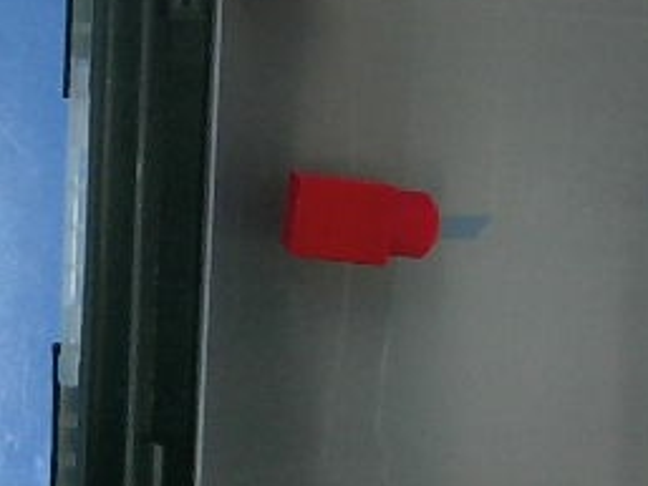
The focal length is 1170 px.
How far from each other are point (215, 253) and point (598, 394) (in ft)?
0.566

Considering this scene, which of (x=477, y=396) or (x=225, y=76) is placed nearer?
(x=225, y=76)

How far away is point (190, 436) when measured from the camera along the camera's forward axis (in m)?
0.324

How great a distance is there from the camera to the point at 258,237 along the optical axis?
48.5cm

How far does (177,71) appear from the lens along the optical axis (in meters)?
0.306

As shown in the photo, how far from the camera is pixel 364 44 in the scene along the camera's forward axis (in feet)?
1.571

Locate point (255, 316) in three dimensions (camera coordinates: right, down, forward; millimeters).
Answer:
(-29, 30, 490)

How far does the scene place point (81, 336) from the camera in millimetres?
309

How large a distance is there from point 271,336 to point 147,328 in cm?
18.3

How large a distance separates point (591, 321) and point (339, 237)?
124mm

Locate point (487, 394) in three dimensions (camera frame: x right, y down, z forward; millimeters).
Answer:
(68, 63, 510)

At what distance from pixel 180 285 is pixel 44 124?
177 millimetres

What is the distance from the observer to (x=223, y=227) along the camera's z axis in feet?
1.581

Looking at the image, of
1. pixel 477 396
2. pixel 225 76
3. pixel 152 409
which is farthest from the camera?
pixel 477 396

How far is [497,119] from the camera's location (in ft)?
1.616

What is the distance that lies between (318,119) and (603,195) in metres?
0.123

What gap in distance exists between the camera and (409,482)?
511mm

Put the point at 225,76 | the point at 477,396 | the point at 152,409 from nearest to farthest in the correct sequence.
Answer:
the point at 152,409, the point at 225,76, the point at 477,396

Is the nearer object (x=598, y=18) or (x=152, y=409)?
(x=152, y=409)

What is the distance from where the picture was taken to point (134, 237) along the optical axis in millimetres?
305

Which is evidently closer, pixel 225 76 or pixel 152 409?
pixel 152 409

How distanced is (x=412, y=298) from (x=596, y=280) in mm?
77

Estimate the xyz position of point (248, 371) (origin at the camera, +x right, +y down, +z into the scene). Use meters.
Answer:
(-0.032, 0.053, 0.493)
